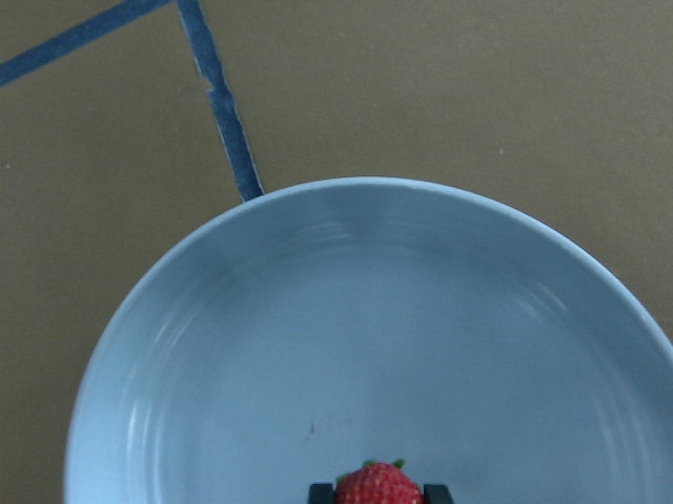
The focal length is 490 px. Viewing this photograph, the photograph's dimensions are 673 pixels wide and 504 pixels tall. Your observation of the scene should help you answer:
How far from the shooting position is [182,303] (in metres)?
0.171

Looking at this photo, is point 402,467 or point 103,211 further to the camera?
point 103,211

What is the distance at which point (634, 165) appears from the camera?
0.161m

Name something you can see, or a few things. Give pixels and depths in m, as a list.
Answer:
- strawberry (378, 486): 0.141 m

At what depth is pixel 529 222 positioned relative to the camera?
0.460 ft

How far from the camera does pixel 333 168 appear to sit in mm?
180

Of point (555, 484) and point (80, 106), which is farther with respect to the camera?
point (80, 106)

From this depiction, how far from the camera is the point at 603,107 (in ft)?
0.538

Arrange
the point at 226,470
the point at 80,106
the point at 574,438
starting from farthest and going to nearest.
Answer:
1. the point at 80,106
2. the point at 226,470
3. the point at 574,438

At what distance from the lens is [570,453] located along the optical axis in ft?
0.512

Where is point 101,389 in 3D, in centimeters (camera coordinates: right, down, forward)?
(-8.1, 4.8, 16.7)

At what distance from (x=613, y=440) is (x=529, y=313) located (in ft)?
0.152

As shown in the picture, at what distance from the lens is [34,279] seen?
200 mm

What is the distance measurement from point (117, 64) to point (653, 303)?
0.716ft

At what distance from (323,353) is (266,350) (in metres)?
0.021

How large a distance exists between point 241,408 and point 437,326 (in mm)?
77

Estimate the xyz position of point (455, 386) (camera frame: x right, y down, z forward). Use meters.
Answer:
(0.040, 0.046, 0.164)

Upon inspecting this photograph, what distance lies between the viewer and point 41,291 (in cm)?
19.9
